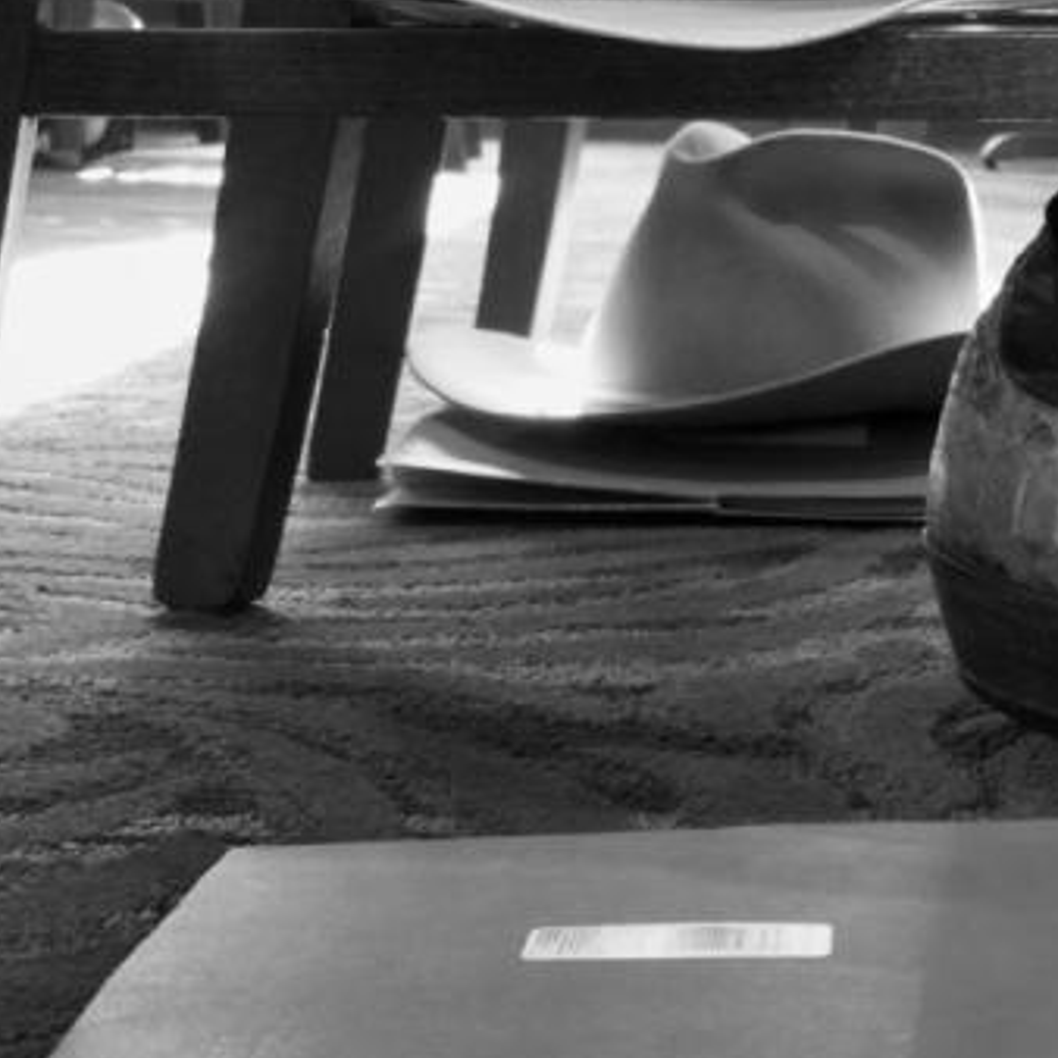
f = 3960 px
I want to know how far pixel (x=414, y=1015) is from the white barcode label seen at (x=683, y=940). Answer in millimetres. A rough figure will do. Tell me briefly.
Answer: Roughly 70mm in a straight line.
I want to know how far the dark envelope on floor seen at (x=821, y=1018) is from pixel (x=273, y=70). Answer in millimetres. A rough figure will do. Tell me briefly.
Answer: Roughly 282mm in a straight line.
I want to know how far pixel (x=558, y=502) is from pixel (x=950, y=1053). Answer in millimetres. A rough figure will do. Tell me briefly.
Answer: Roughly 667mm in a straight line.
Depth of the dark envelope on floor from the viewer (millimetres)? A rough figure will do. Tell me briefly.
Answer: Estimated at 887mm.
